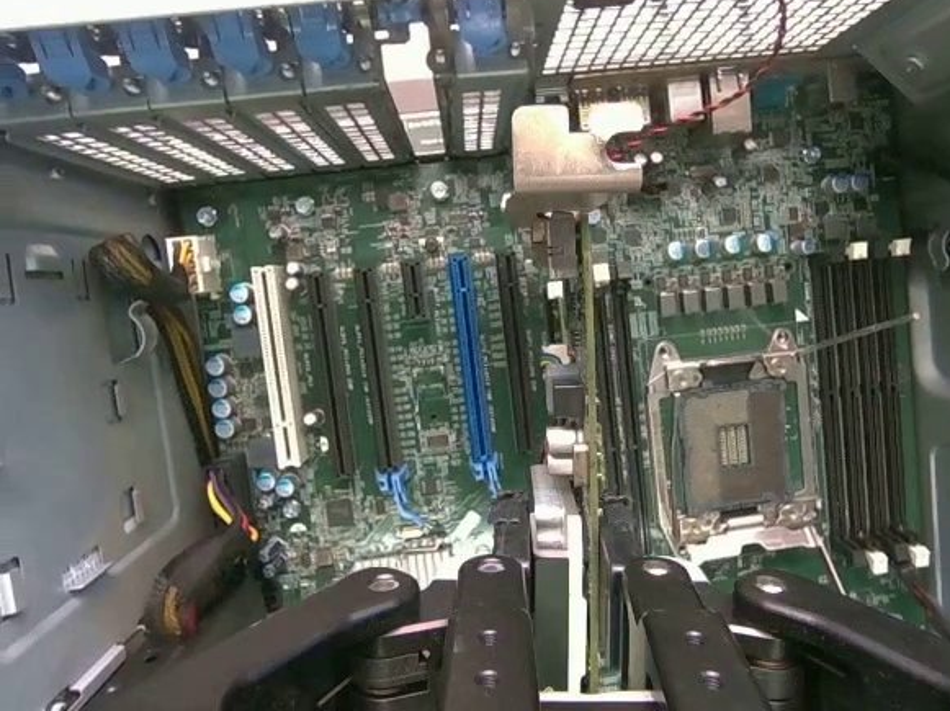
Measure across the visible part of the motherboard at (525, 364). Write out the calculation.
Physical span ≈ 31.6 cm
Edges: (211, 380), (906, 345)
Span in the image = sqrt((906 - 211)^2 + (380 - 345)^2) = 696 px
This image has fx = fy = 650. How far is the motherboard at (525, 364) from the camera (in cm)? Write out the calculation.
Depth = focal length * physical span / span in the image = 650 * 31.6 / 696 = 29.5 cm
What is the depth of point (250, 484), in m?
0.279
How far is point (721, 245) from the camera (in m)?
0.290
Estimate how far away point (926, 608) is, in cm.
28.4
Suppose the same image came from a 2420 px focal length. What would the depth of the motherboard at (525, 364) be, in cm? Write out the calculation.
Depth = focal length * physical span / span in the image = 2420 * 31.6 / 696 = 109.9 cm
